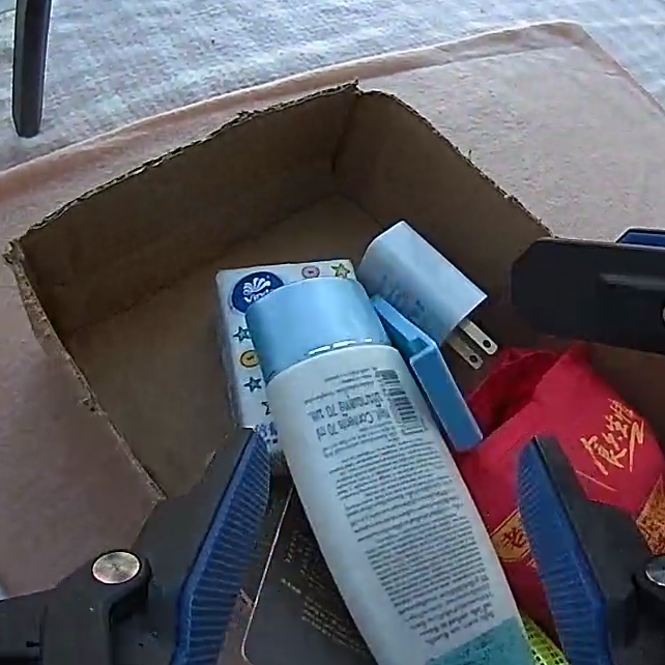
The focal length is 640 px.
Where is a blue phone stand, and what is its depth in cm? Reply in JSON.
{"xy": [424, 380], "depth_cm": 18.6}
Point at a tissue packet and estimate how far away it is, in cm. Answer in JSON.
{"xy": [246, 315], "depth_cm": 20.4}
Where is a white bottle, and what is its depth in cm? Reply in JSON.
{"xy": [389, 502], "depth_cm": 16.1}
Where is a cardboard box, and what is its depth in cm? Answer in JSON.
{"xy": [202, 233], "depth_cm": 24.7}
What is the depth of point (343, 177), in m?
0.295
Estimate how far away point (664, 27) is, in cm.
58.4
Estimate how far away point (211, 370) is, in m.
0.233
